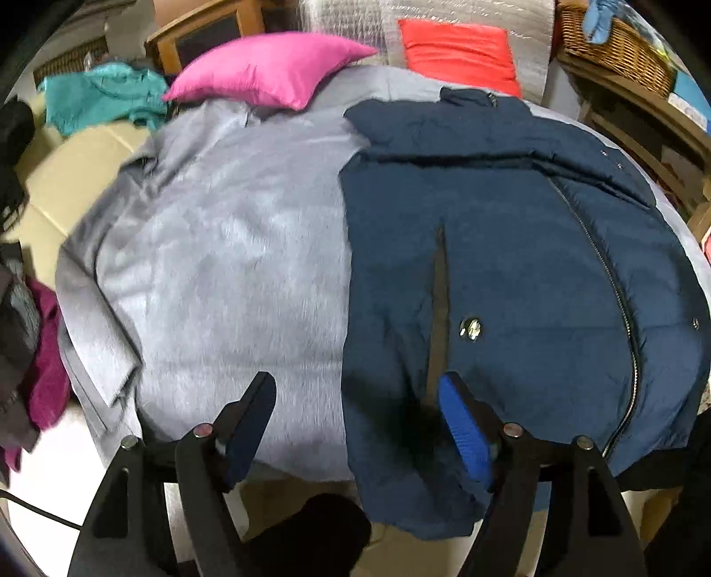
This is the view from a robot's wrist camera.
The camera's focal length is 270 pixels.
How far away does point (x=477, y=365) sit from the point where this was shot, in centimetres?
roughly 13.6 centimetres
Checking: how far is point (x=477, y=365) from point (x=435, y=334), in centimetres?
roughly 3.0 centimetres
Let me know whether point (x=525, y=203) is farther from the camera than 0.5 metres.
no
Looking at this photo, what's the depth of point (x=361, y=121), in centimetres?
roughly 29.2 centimetres
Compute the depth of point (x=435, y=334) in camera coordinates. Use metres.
roughly 0.151 metres
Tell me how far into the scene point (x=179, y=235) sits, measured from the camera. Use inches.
roughly 9.9 inches
